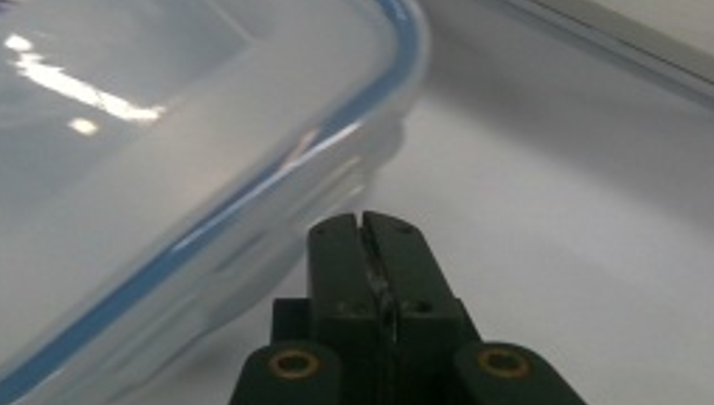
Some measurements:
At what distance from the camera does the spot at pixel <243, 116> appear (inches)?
About 4.7 in from the camera.

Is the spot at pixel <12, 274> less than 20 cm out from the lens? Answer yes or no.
Yes

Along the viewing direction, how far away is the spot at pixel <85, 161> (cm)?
11.0 cm from the camera.

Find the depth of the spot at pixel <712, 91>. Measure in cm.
Roughly 20.3 cm.

